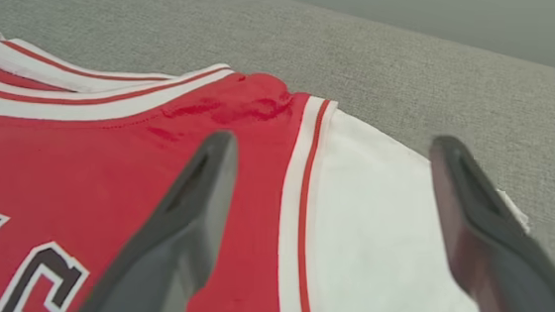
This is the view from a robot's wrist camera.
Checking the spot at (246, 130) against the spot at (435, 267), the farther from the camera turns out to be the spot at (246, 130).
The distance between the lens and the spot at (66, 176) is 21.8cm.
In this image, the depth of the spot at (300, 302) is roughly 21.2cm.
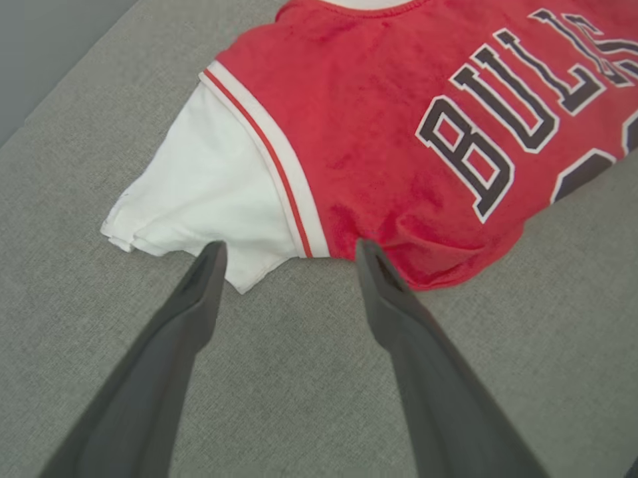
The distance between the lens and the spot at (130, 214) is 17.3cm.
In this image, the depth of the spot at (347, 60) is roughly 18.2cm.
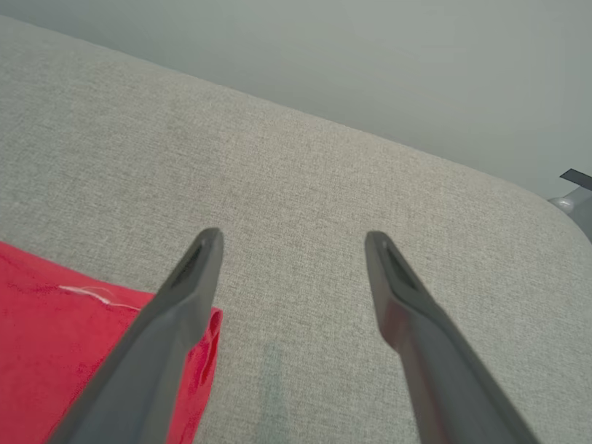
The distance between the lens and the spot at (122, 259) is 19.3cm.
In this image, the depth of the spot at (129, 345) is roughly 6.8cm.
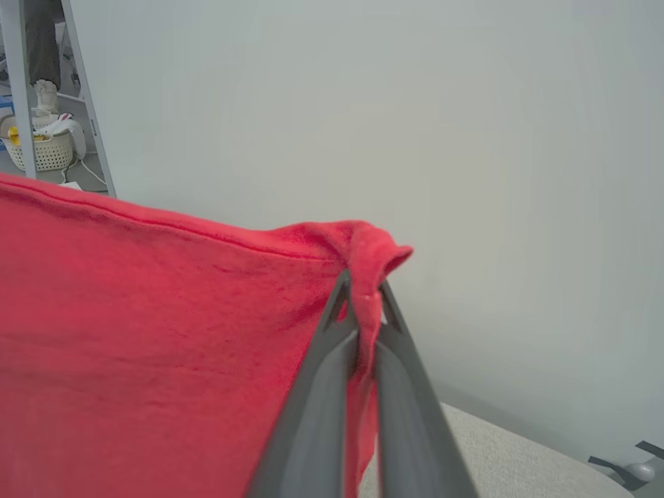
The distance between the lens and the spot at (623, 195) is 33.8cm.
In this image, the depth of the spot at (607, 360) is roughly 43.6cm.
